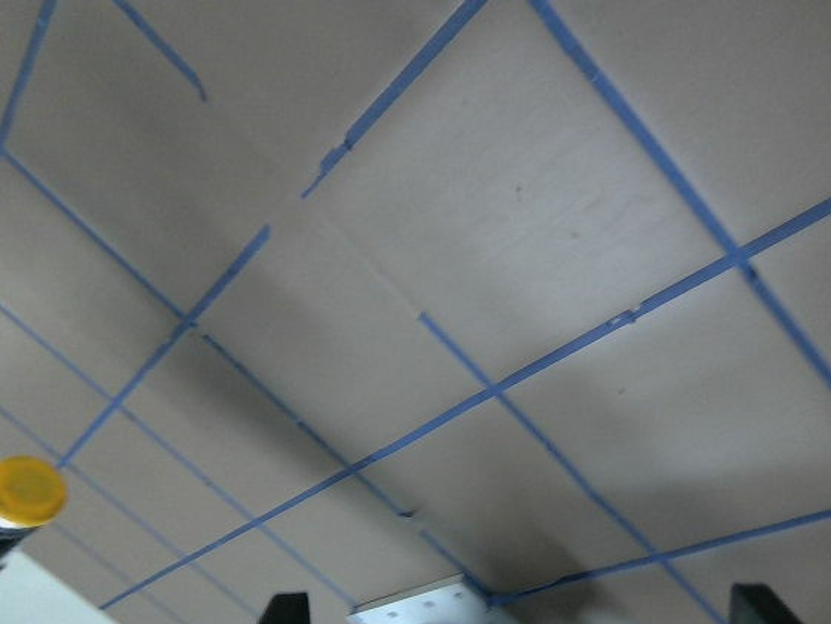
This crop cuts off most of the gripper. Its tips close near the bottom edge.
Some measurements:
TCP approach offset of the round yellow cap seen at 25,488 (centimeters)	23.0
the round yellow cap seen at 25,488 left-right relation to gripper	left
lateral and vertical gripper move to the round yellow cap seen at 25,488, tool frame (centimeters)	left 26.5, down 4.4
